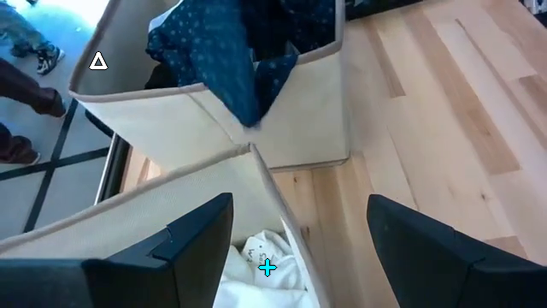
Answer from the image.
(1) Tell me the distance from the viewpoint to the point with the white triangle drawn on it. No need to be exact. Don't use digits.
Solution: Twelve inches
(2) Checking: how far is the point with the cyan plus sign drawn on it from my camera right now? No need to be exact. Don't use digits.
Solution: Twelve inches
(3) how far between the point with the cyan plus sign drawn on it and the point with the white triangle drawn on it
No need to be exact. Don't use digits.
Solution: Twelve inches
